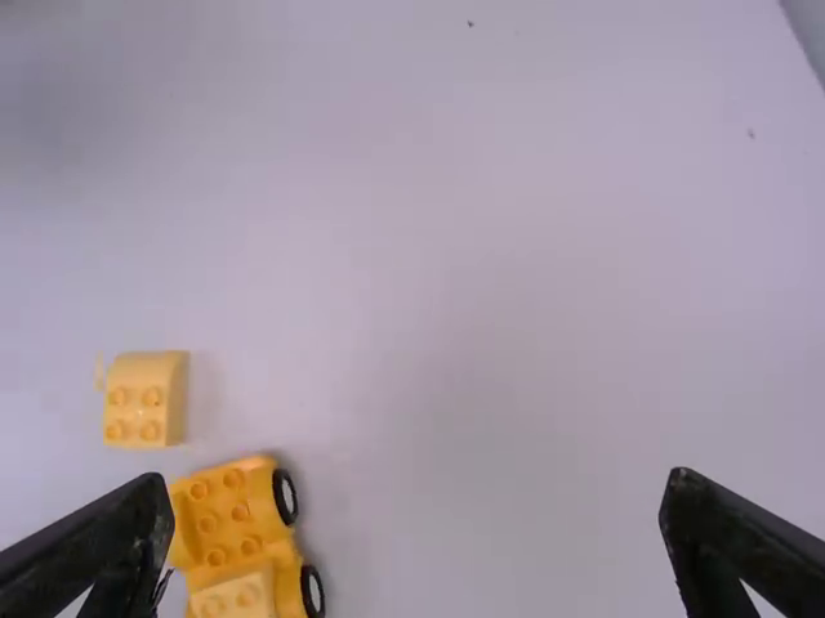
### What's the approach-axis offset to the car from the fingertips?
3.9 inches

### I'm aiming for the car: left or right from here?
left

